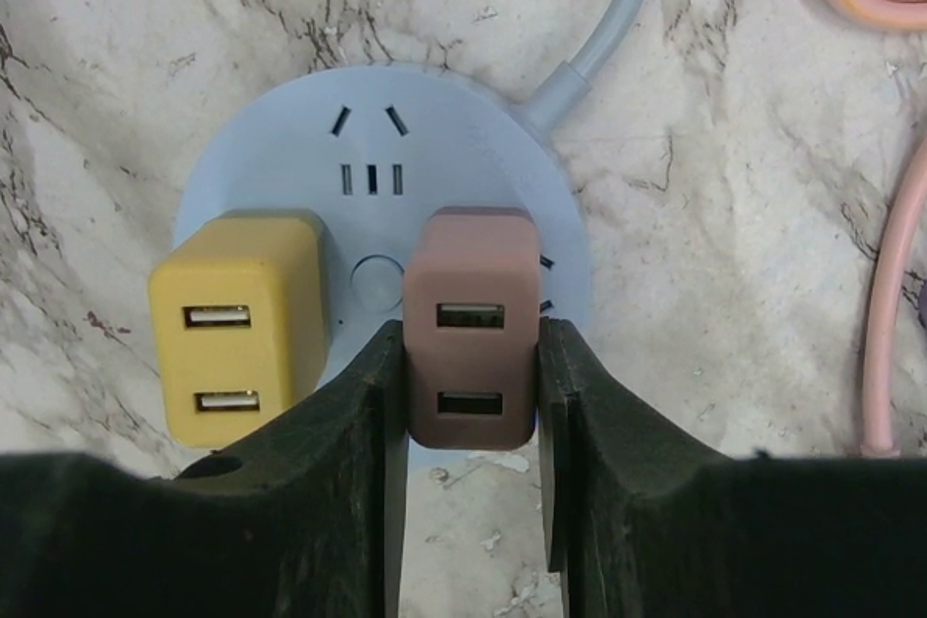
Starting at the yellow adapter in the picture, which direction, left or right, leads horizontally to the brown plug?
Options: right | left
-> right
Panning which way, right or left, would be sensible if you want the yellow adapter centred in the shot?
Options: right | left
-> left
